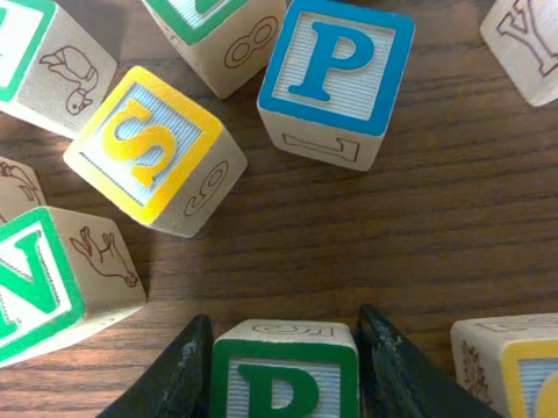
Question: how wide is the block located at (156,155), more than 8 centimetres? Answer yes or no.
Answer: no

